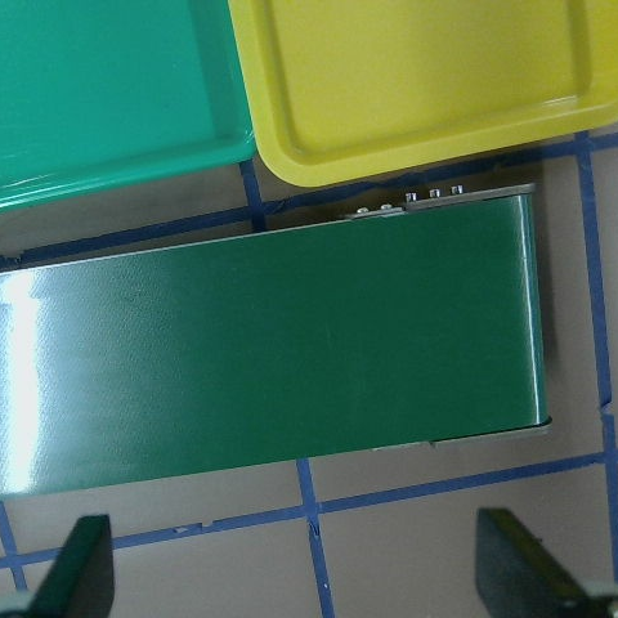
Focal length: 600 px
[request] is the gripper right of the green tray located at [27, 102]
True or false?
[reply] true
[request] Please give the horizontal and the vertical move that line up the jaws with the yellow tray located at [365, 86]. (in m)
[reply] right: 0.07, up: 0.18
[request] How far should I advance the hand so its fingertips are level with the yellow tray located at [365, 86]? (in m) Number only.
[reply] 0.28
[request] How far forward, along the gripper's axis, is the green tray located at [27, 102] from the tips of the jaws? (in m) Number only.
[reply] 0.28
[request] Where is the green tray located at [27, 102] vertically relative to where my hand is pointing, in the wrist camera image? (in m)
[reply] up: 0.17
